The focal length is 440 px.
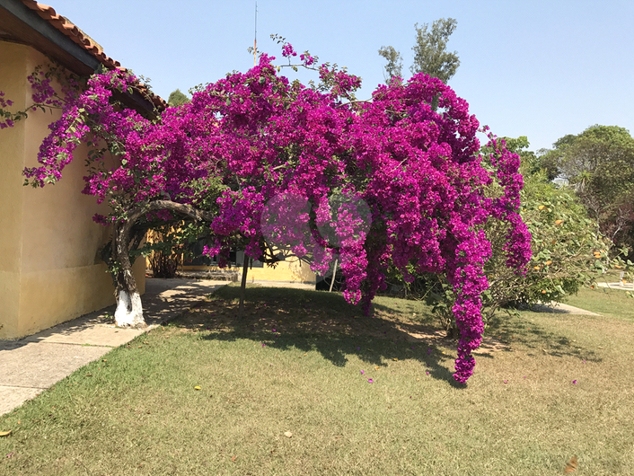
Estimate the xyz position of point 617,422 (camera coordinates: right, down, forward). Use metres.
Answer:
(3.36, 2.06, 4.92)

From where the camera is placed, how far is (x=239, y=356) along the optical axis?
6.20 m

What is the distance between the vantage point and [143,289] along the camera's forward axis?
10.8 metres

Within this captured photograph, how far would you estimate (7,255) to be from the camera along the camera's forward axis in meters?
6.37

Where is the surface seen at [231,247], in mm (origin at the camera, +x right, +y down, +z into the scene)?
(-1486, 162, 7615)

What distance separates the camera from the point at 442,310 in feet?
27.7

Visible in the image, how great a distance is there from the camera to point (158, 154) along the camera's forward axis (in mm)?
6495

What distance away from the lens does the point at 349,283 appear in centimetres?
575

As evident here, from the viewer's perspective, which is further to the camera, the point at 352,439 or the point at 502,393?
the point at 502,393

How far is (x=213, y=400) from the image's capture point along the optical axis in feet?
15.2

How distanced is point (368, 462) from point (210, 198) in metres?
4.34

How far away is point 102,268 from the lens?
8581mm

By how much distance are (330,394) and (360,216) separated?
2.30 meters

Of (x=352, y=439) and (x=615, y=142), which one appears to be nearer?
(x=352, y=439)

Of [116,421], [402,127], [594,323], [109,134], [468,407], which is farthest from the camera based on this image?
[594,323]

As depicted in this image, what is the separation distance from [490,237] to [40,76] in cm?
776

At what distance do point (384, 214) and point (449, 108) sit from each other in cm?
182

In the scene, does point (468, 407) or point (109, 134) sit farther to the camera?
point (109, 134)

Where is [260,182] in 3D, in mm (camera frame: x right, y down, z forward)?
(-802, -790, 6281)

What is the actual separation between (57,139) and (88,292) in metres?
3.13

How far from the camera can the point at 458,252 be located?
5.56m

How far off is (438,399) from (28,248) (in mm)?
6117

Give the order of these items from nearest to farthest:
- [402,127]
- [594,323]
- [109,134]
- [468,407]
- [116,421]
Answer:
[116,421]
[468,407]
[402,127]
[109,134]
[594,323]
